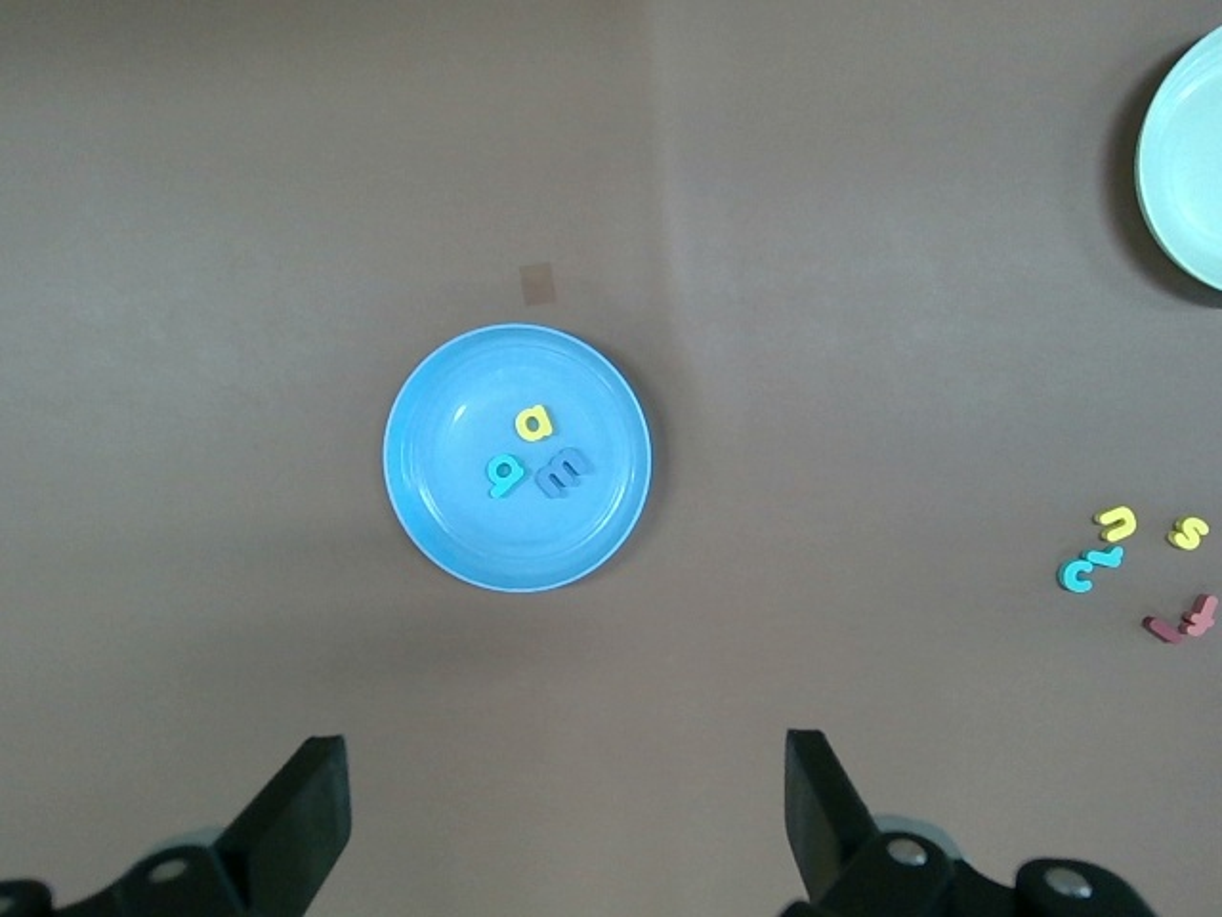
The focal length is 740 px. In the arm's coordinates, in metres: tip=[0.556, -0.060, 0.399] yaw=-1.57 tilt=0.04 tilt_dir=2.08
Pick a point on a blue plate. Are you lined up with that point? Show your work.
Blue plate: pixel (520, 453)
Where the gripper would land: (623, 492)
Offset right in the picture: about -0.078 m
Offset up in the picture: about 0.030 m
Picture right, in the arm's axes = (cos(yaw), sin(yaw)) = (cos(-1.57), sin(-1.57)) = (0.001, -1.000)
Picture up, in the arm's axes = (-sin(yaw), cos(yaw)) = (1.000, 0.001)
Move = offset right * picture right + offset up * picture up = -0.078 * (0.001, -1.000) + 0.030 * (1.000, 0.001) = (0.030, 0.078) m
New position = tip + move = (0.556, -0.060) + (0.030, 0.078) = (0.586, 0.018) m
Length of the move = sqrt(0.030^2 + 0.078^2) = 0.084 m
Lined up (within 0.02 m)? 0.084 >= 0.02, so no
